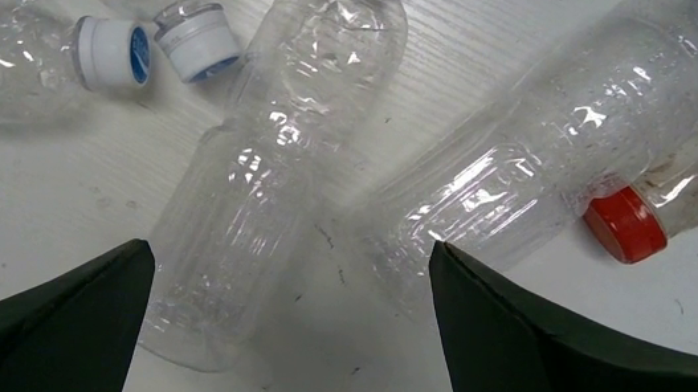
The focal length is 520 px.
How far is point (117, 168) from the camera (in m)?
0.268
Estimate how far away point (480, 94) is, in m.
0.253
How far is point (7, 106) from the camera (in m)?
0.239
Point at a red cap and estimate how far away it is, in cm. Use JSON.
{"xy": [623, 223], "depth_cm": 22.5}
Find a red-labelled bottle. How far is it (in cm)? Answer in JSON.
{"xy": [685, 194], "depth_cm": 22.2}
